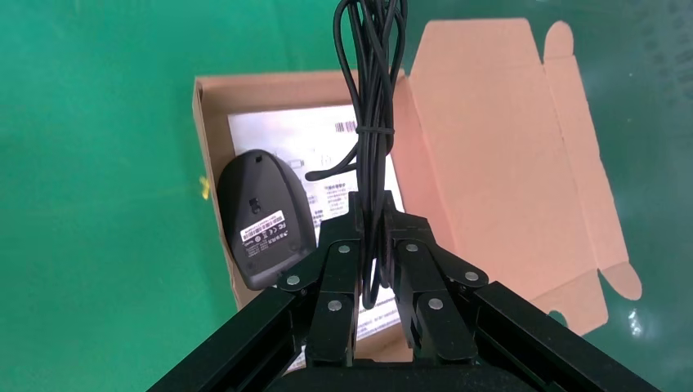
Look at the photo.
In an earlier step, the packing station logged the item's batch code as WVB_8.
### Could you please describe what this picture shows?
A black gripper is at a bundled black cord above an open cardboard box, which holds an upside-down black mouse and a white printed sheet on a green surface.

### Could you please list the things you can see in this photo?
There is a black mouse, a bundled black cord, a white printed sheet, an open cardboard box, a green surface and a black gripper.

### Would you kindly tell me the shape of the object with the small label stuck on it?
A rounded oval

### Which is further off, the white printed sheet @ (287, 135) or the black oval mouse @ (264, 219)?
The white printed sheet

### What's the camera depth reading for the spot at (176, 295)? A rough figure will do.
26 cm

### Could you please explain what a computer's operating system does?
It manages the computer's hardware and lets other programs run.

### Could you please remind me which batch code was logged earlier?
WVB_8

